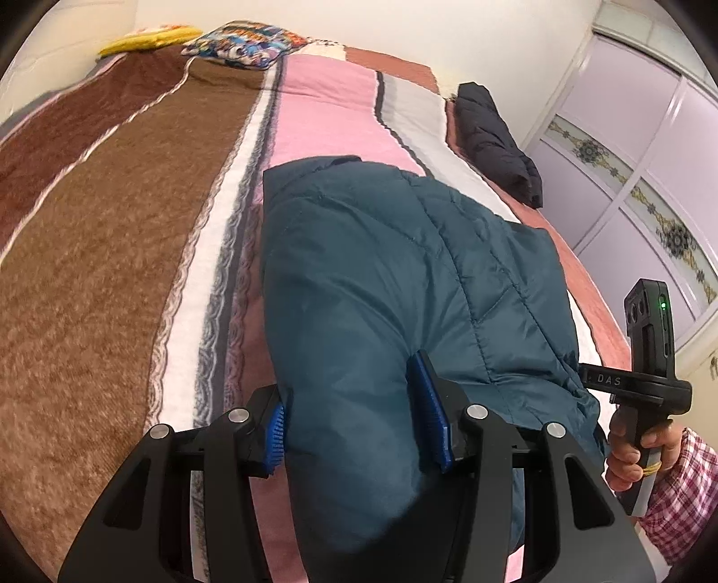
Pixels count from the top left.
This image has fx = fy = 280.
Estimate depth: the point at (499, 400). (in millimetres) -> About 113 millimetres
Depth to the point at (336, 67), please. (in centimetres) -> About 77.2 centimetres
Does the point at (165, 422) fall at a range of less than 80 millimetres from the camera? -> No
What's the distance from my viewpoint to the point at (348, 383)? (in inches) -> About 4.0 inches
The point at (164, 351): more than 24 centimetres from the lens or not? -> No
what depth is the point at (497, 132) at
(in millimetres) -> About 873 millimetres
